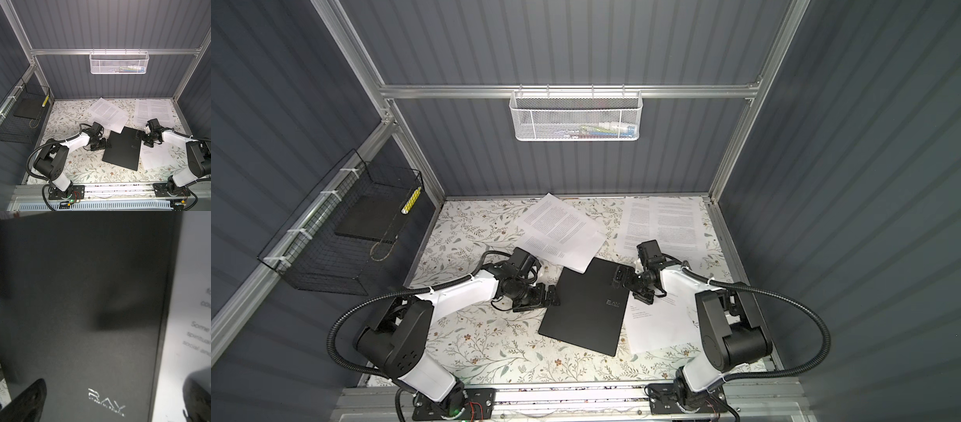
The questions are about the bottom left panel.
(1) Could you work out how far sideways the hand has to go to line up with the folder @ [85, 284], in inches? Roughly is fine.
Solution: Left 1 inch
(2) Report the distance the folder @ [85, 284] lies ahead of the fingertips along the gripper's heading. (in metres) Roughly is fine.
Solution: 0.04 metres
